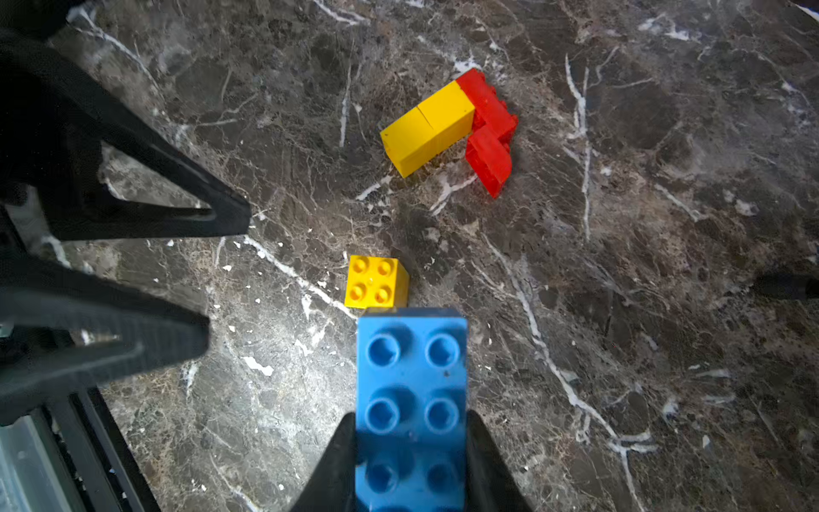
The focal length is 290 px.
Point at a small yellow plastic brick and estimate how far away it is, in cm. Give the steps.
Pixel: (436, 123)
Edges: (389, 157), (469, 101)
Size in pixels = √((469 - 389)² + (157 - 101)²) = 98 px
True size ≈ 8.1 cm
Distance = focal length × true size / size in pixels = 290 × 8.1 / 98 = 24.0 cm
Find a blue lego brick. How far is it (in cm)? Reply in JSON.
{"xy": [410, 400], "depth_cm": 8.0}
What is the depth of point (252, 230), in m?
0.282
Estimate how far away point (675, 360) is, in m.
0.226
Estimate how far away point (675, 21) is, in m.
0.267
